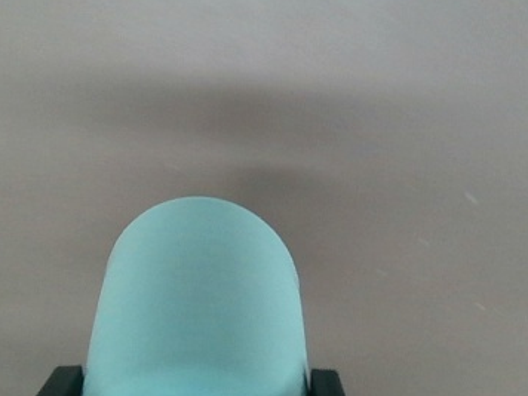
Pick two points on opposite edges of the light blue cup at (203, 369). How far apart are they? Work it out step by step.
Physical size ≈ 5.5 cm
Endpoints: (86, 369), (306, 369)
Size in pixels = 306 − 86 = 220 px
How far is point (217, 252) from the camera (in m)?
0.173
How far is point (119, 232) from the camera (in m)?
0.389
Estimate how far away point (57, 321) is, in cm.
40.7
